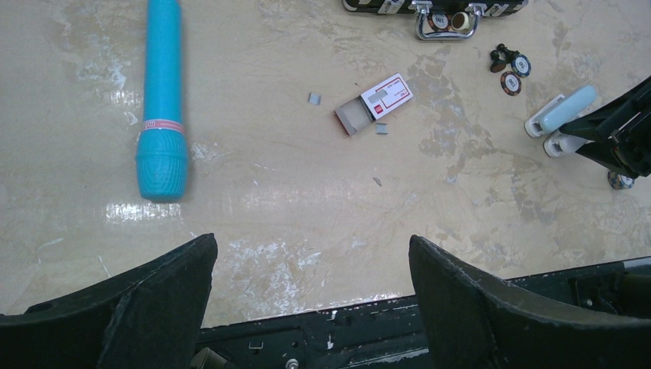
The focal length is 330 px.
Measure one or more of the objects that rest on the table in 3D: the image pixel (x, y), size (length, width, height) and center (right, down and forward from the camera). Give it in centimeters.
small cardboard box: [374, 104]; [10.0, 3.7, 1.6]; [6.0, -9.9, 41.1] cm

